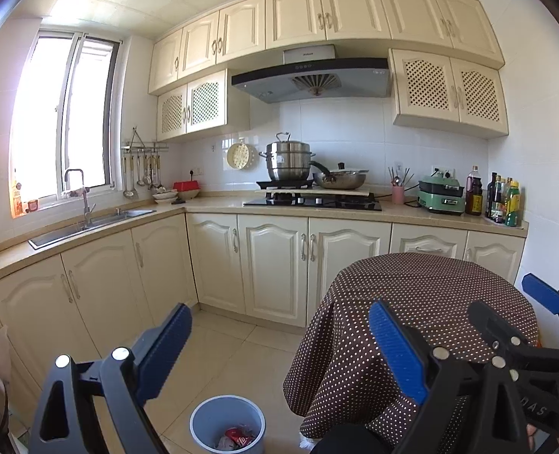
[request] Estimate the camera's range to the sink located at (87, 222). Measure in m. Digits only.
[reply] 1.12
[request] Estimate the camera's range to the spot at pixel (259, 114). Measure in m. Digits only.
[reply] 1.70
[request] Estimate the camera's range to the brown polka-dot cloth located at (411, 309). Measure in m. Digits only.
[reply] 0.41
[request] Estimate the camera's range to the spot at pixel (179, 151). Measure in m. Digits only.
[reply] 2.00
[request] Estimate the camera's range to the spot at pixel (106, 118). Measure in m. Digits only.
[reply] 1.33
